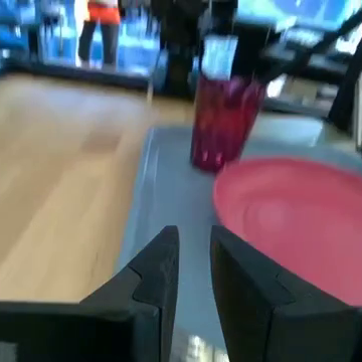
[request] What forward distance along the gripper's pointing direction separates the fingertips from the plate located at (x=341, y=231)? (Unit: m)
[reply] ~0.218 m.
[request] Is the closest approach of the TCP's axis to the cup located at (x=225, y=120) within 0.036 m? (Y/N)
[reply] N.
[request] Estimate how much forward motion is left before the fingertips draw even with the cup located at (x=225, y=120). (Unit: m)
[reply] ~0.303 m.
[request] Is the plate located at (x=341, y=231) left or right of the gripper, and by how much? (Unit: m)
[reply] 0.184 m right.
